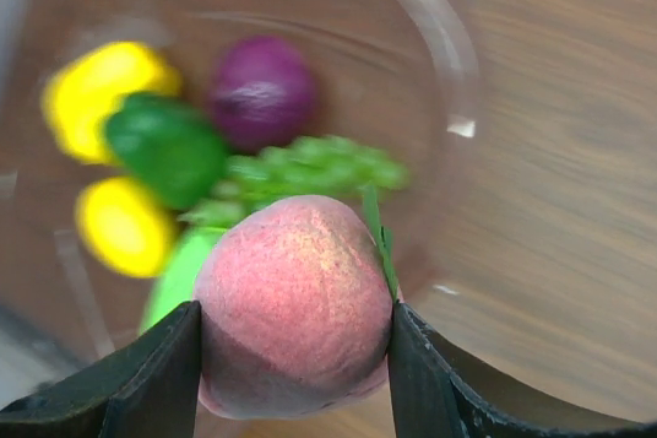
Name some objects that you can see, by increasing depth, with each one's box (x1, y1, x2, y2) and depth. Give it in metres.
- purple toy onion: [208, 36, 317, 153], 0.318 m
- green toy pepper: [104, 92, 228, 211], 0.326 m
- yellow toy fruit: [42, 42, 181, 164], 0.355 m
- bright green toy vegetable: [141, 228, 224, 332], 0.368 m
- yellow toy fruit: [75, 177, 177, 279], 0.371 m

